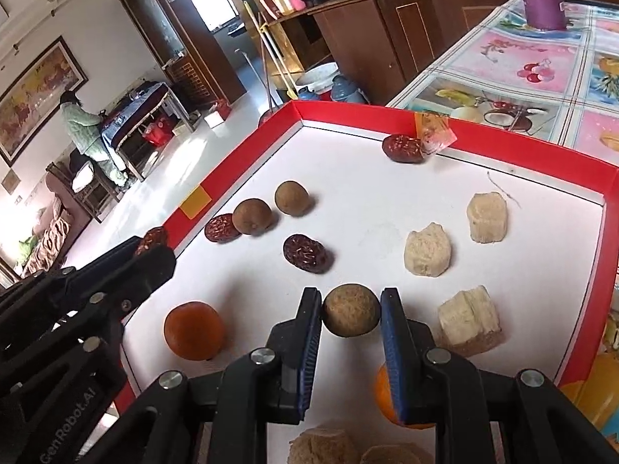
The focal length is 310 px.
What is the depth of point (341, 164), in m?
0.23
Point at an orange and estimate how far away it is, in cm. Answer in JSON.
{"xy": [194, 331], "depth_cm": 13.7}
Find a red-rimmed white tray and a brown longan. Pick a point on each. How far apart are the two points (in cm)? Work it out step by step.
Red-rimmed white tray: at (617, 198), depth ≈ 11.0 cm
Brown longan: at (351, 309), depth ≈ 11.2 cm
Gap in the image plane ≈ 13.7 cm
Depth gap = 11.2 - 11.0 = 0.2 cm
Distance = √(gap in the image plane² + depth gap²) = √(13.7² + 0.2²) = 13.7 cm
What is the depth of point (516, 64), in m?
0.27
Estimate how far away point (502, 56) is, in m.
0.28
